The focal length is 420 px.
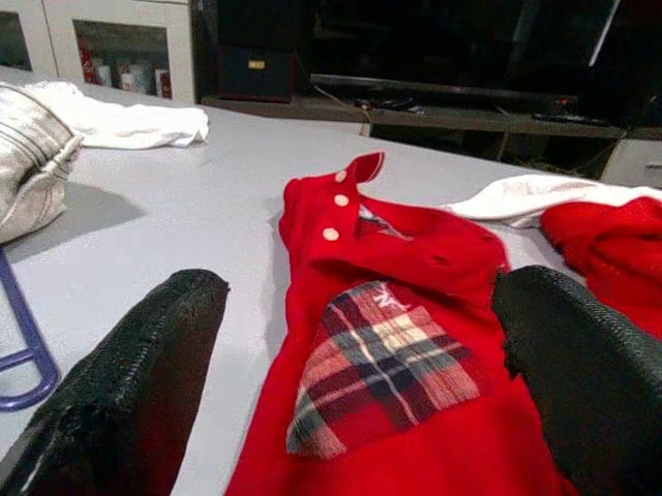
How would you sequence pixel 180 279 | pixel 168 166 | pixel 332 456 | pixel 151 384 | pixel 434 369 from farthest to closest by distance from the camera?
pixel 168 166 > pixel 434 369 > pixel 332 456 > pixel 180 279 > pixel 151 384

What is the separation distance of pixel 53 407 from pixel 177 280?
3.6cm

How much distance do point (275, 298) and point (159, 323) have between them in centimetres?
23.5

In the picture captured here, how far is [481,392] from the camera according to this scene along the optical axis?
0.178 metres

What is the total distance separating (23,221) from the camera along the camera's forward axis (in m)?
0.316

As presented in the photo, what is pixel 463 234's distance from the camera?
0.843 ft

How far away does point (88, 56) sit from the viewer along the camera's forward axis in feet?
3.950

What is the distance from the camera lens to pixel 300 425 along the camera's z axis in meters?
0.170

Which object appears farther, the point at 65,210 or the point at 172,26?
the point at 172,26

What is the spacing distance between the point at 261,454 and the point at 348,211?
0.645 feet

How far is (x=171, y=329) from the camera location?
72mm

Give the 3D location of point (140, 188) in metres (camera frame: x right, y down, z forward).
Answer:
(-0.206, -0.059, 0.454)

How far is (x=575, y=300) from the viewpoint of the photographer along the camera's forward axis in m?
0.077

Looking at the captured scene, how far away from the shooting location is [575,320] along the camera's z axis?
75 mm

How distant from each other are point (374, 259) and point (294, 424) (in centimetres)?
10.9

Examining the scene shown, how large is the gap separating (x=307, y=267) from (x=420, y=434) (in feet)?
0.444

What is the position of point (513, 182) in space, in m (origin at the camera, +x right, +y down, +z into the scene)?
(0.234, -0.077, 0.525)

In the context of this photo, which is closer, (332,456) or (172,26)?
(332,456)

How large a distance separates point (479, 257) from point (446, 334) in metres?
0.054

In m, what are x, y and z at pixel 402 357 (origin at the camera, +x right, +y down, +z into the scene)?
(0.035, 0.054, 0.196)

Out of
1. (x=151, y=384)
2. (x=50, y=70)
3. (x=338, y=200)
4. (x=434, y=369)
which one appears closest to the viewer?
(x=151, y=384)

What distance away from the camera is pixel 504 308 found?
0.099 meters

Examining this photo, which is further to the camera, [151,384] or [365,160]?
[365,160]
